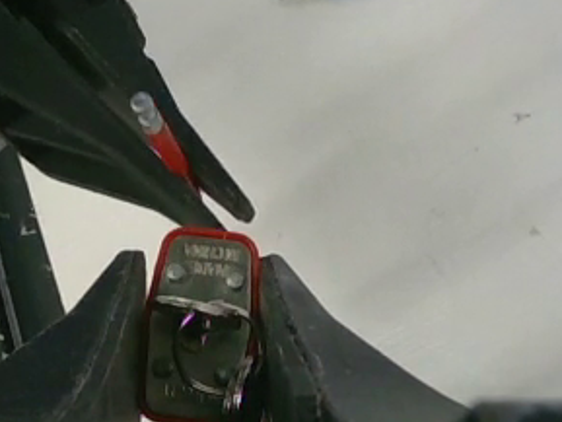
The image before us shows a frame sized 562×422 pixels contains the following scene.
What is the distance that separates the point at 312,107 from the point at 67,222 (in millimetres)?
166

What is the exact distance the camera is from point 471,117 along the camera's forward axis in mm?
396

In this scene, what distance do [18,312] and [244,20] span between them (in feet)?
0.761

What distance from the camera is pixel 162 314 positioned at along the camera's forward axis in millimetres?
131

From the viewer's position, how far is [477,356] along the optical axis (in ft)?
1.142

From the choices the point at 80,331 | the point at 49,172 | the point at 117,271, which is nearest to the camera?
the point at 80,331

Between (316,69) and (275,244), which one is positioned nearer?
(275,244)

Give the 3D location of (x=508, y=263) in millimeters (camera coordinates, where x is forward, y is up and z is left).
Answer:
(360, -24, -103)

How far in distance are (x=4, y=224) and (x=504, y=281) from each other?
1.045ft

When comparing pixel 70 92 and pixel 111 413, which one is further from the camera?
pixel 70 92

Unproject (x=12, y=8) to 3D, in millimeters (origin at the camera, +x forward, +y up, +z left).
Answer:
(204, 56, 75)

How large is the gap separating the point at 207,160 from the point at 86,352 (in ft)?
0.428

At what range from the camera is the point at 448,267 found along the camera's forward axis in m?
0.369

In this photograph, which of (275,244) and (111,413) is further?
(275,244)

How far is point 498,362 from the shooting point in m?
0.344

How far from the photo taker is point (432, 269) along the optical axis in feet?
1.216

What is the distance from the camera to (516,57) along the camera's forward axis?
1.314 feet

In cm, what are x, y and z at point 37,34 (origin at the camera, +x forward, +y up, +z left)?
(19.7, 4.7, 6.5)

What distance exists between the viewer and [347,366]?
0.298 ft

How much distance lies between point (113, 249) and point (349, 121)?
154 millimetres

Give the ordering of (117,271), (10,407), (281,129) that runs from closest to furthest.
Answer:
(10,407)
(117,271)
(281,129)

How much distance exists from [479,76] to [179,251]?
298 millimetres

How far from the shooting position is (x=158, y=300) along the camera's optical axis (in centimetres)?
13.2
